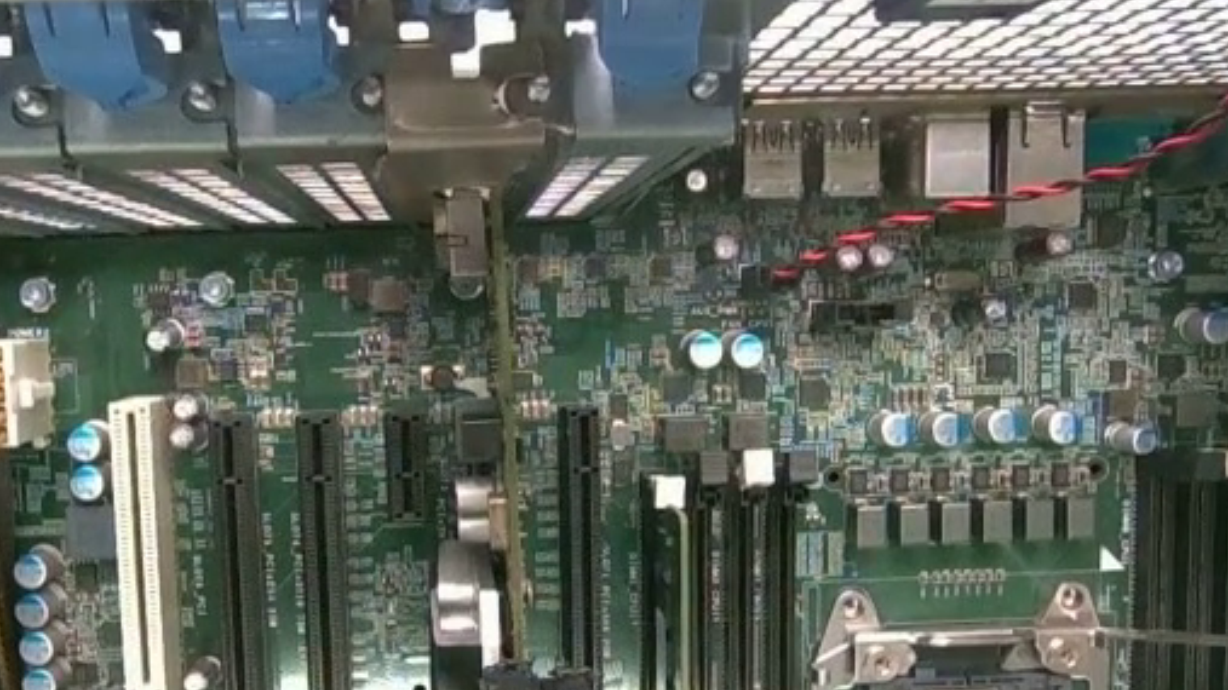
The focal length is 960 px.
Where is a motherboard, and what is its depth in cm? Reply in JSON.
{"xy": [819, 514], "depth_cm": 23.2}
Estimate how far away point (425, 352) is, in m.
0.226
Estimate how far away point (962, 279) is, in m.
0.228
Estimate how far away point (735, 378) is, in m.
0.229
